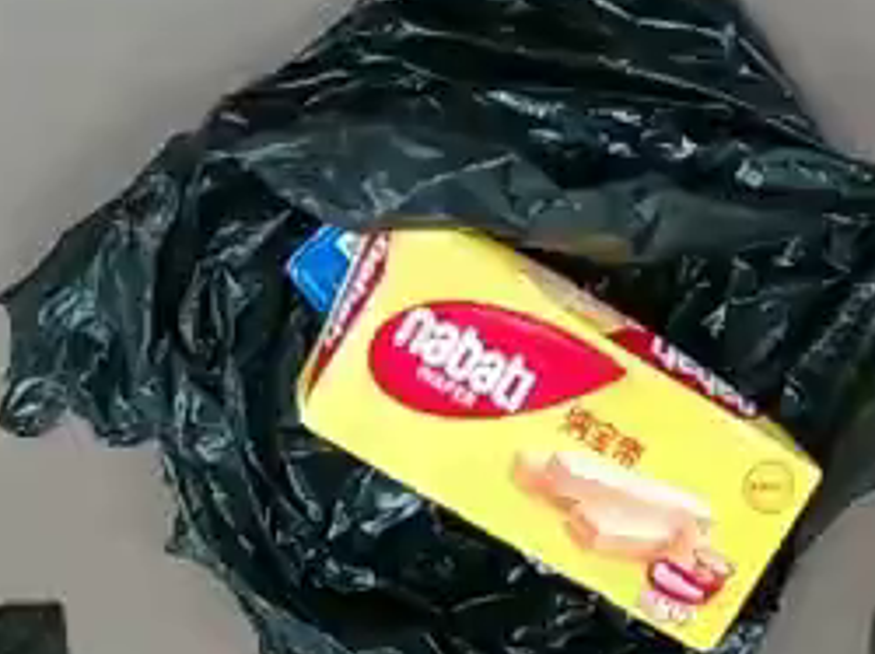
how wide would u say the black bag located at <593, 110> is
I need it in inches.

12.9 inches

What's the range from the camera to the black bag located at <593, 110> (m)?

0.571 metres

